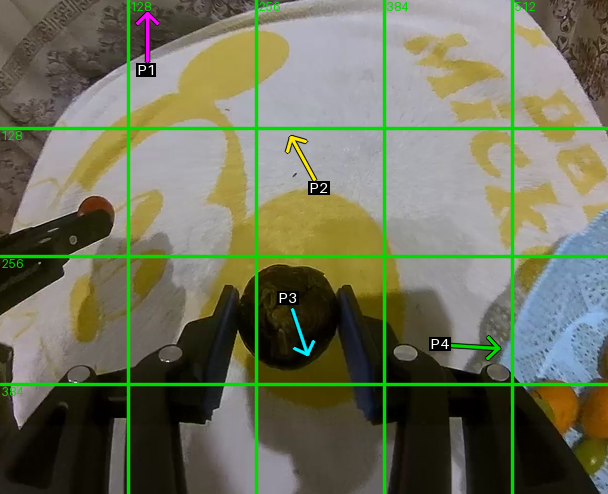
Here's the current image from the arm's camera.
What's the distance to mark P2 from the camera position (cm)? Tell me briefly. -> Mark P2 appears at a camera distance of 26.0 centimeters.
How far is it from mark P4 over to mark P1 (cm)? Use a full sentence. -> Between mark P4 and mark P1, the distance is 61.0 centimeters.
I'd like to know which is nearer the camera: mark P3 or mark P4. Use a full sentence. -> Comparing mark P3 and mark P4, the smaller distance from the camera belongs to mark P3.
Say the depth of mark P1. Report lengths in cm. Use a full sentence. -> In this image, the depth of mark P1 is roughly 35.7 centimeters.
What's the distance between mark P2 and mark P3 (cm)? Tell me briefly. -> From mark P2 to mark P3 it is 20.2 centimeters.
